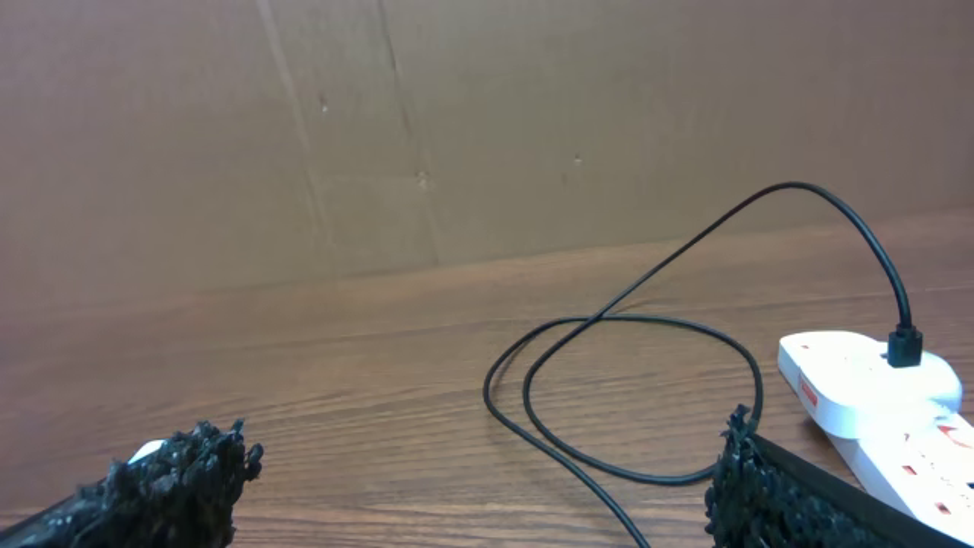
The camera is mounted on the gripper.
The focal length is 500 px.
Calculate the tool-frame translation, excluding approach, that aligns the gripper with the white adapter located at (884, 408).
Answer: 0.214 m right, 0.103 m down
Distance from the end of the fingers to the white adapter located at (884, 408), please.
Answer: 0.274 m
